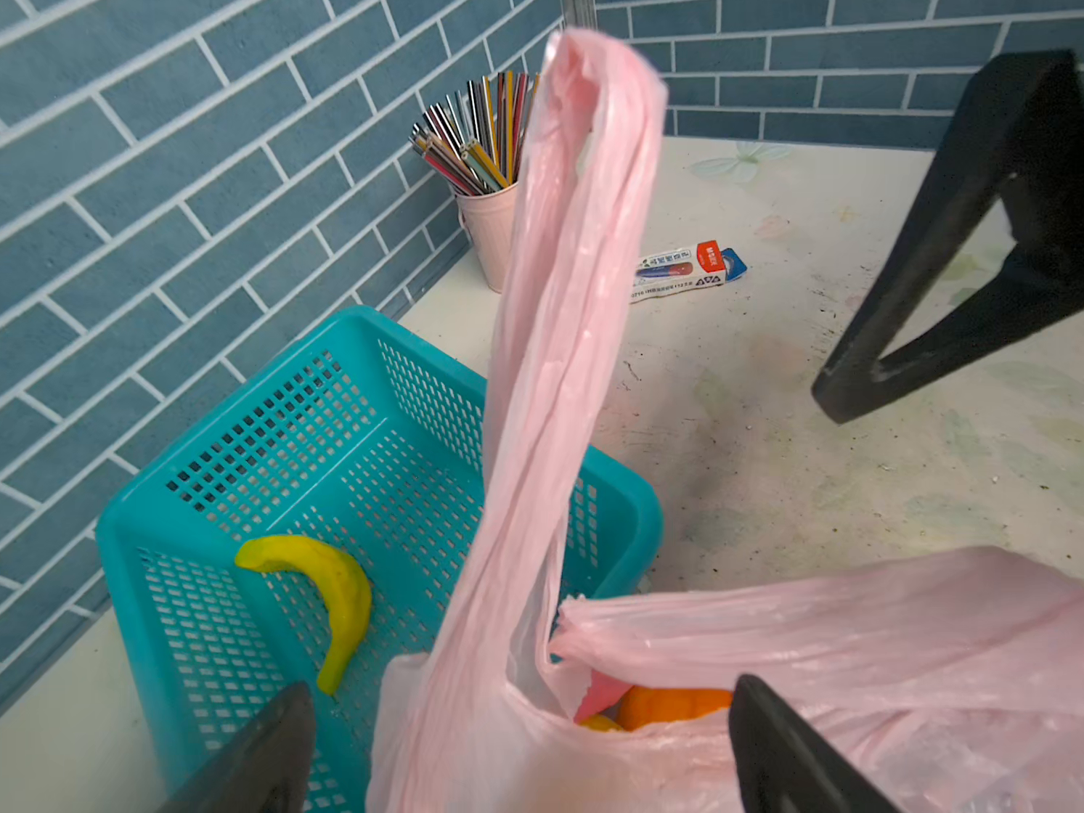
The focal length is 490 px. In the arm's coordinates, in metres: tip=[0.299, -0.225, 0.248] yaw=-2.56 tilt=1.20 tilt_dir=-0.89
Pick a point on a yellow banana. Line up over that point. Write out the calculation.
Yellow banana: at (301, 554)
Spot straight below the gripper: below the picture
Gap right in the picture ≈ -0.227 m
Gap up in the picture ≈ 0.160 m
Picture right, in the arm's axes = (cos(yaw), sin(yaw)) = (cos(-2.56), sin(-2.56)) = (-0.836, -0.549)
Picture up, in the arm's axes = (-sin(yaw), cos(yaw)) = (0.549, -0.836)
Move = gap right × picture right + gap up × picture up = -0.227 × (-0.836, -0.549) + 0.160 × (0.549, -0.836) = (0.278, -0.009) m
Target = tip + move = (0.299, -0.225) + (0.278, -0.009) = (0.577, -0.234) m
Length of the move = √(0.278² + (-0.009)²) = 0.278 m
Lined up before the move (within 0.02 m)? 0.278 ≥ 0.02, so no
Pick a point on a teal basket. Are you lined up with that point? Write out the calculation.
Teal basket: at (340, 454)
Spot straight below the gripper: below the picture
Gap right in the picture ≈ -0.234 m
Gap up in the picture ≈ 0.271 m
Picture right, in the arm's axes = (cos(yaw), sin(yaw)) = (cos(-2.56), sin(-2.56)) = (-0.836, -0.549)
Picture up, in the arm's axes = (-sin(yaw), cos(yaw)) = (0.549, -0.836)
Move = gap right × picture right + gap up × picture up = -0.234 × (-0.836, -0.549) + 0.271 × (0.549, -0.836) = (0.344, -0.098) m
Target = tip + move = (0.299, -0.225) + (0.344, -0.098) = (0.643, -0.323) m
Length of the move = √(0.344² + (-0.098)²) = 0.358 m
Lined up (within 0.02 m)? 0.358 ≥ 0.02, so no
